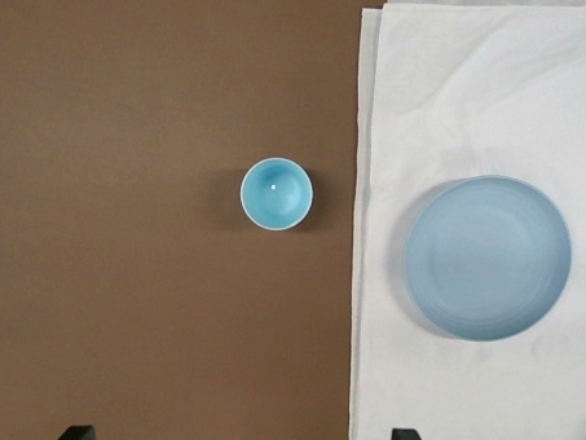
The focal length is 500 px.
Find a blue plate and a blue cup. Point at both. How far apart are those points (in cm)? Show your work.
Blue plate: at (487, 249), depth ≈ 60.7 cm
Blue cup: at (277, 190), depth ≈ 59.2 cm
Difference across the image ≈ 26.4 cm
Depth difference = 60.7 − 59.2 = 1.5 cm
Straight-line distance = √(difference across the image² + depth difference²) = √(26.4² + 1.5²) = 26.4 cm
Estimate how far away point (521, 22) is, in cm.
57.6
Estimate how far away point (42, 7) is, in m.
0.597
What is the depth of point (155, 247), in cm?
63.3
